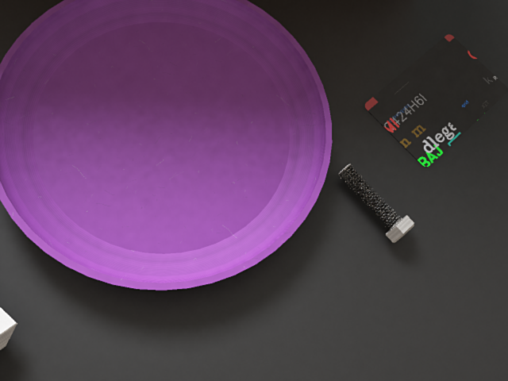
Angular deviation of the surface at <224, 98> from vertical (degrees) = 90
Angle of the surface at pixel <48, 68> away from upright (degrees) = 68
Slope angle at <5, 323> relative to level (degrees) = 38
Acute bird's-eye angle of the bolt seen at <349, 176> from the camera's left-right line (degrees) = 48
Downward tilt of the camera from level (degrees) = 69
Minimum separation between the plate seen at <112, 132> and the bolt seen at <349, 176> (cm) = 1.1
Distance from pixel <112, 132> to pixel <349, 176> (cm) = 13.5
